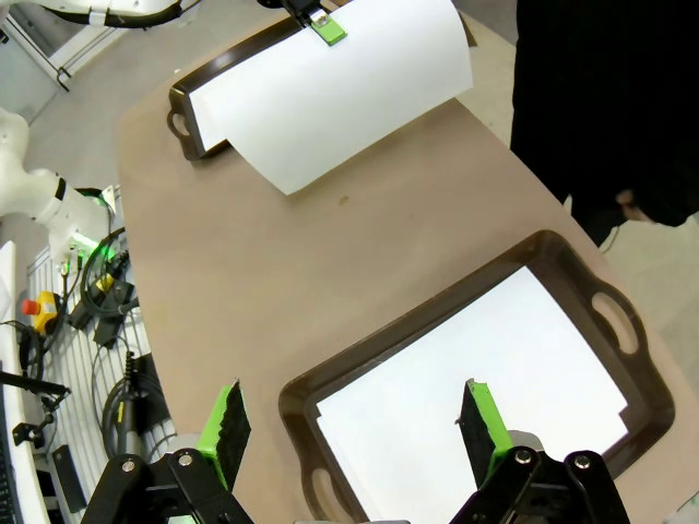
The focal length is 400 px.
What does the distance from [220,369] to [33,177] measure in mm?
603

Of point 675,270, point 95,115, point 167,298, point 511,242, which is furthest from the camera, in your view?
point 95,115

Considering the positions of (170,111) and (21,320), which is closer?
(170,111)

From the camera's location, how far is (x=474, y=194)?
50.1 centimetres

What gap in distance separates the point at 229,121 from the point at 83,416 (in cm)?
71.9

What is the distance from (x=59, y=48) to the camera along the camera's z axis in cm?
289.1

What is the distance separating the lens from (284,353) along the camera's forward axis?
18.97 inches

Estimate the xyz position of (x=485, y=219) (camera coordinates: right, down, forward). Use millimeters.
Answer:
(172, -71, 485)

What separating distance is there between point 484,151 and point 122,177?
68.6 cm

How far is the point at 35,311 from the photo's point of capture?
0.727m

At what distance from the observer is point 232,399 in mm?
129

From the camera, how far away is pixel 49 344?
2.420 feet

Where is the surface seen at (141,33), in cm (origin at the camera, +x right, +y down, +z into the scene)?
(-209.4, -240.9, 301.1)

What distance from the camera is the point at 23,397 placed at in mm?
729

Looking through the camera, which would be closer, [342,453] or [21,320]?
[342,453]

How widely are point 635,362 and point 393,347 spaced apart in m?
0.289

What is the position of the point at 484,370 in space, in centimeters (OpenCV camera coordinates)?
(14.7, 10.6, 41.3)

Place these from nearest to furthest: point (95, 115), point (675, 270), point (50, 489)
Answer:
point (50, 489), point (675, 270), point (95, 115)

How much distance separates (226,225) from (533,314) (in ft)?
1.469

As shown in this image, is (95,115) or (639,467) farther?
(95,115)

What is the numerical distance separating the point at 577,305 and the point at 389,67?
0.347 metres

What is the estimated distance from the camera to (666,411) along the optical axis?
322mm

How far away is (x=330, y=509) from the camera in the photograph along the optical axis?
0.377m
